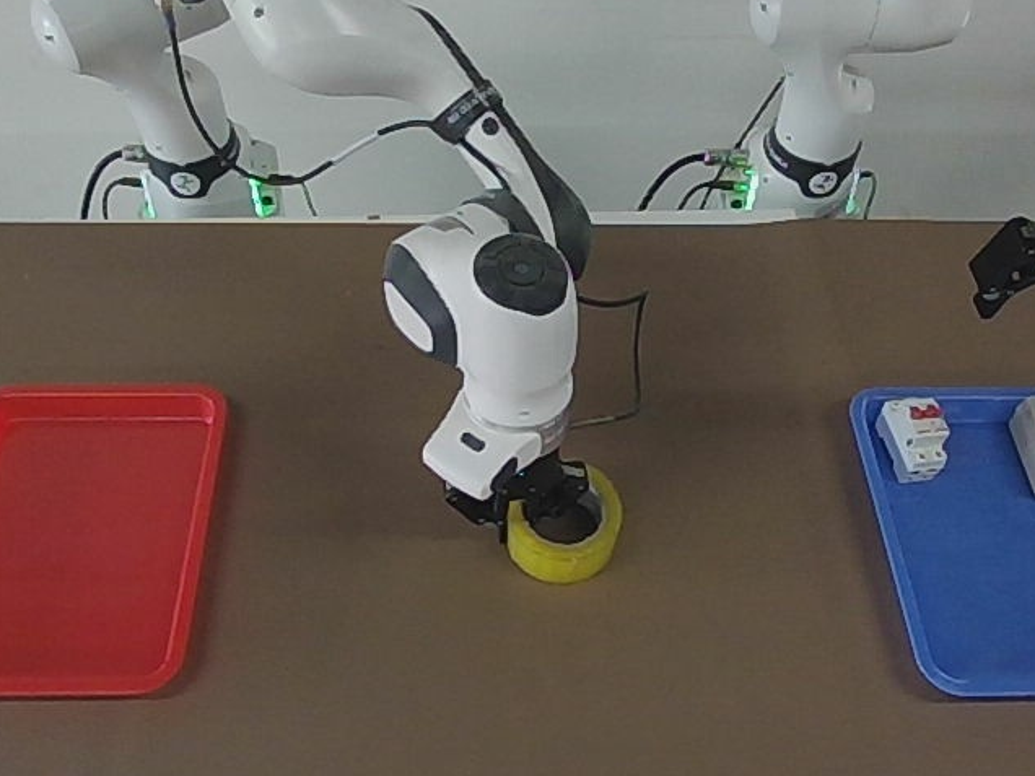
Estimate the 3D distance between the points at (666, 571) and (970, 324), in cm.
50.0
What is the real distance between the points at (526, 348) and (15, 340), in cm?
69.9
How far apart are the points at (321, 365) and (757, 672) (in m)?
0.56
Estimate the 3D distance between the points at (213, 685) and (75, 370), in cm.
41.4
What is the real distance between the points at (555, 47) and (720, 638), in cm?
120.5
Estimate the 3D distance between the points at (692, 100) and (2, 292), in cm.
124.9
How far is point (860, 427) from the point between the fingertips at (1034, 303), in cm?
27.7
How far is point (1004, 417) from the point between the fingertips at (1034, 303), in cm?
31.0
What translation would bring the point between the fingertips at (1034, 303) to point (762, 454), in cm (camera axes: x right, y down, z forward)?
-15.0, 13.0, 26.0
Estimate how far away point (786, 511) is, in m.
1.01
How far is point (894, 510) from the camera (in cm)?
98.8
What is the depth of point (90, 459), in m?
1.03
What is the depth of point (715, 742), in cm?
87.4
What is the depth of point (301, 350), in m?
1.12
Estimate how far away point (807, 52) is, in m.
1.15
